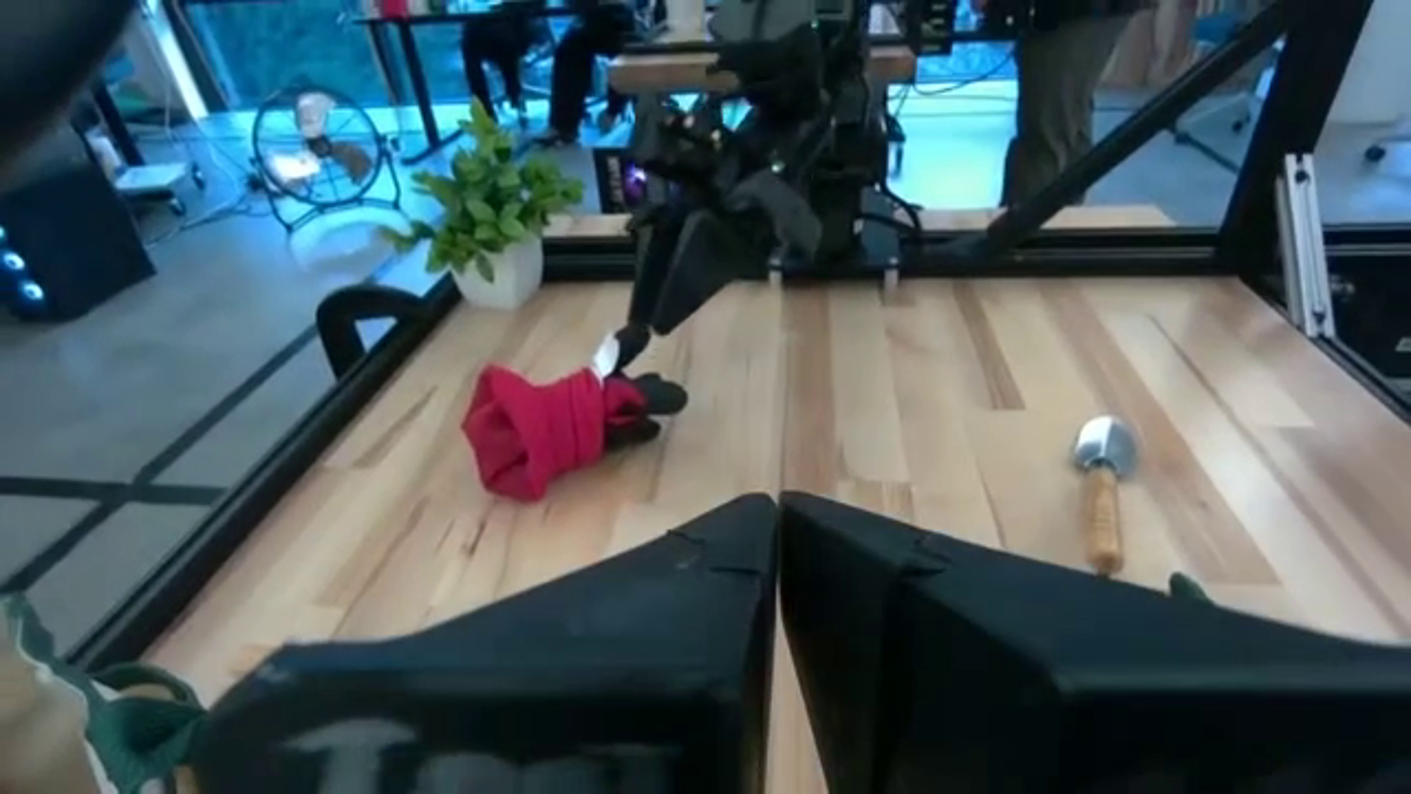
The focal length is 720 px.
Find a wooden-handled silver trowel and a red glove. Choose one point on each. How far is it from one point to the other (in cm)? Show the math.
Wooden-handled silver trowel: at (1105, 451), depth ≈ 44.0 cm
Red glove: at (541, 428), depth ≈ 43.6 cm
Gap in the image plane ≈ 34.8 cm
Depth gap = 44.0 − 43.6 = 0.4 cm
Total distance = √(gap in the image plane² + depth gap²) = √(34.8² + 0.4²) = 34.8 cm
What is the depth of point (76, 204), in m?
2.860
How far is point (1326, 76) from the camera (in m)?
0.544
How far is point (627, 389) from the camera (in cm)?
44.9
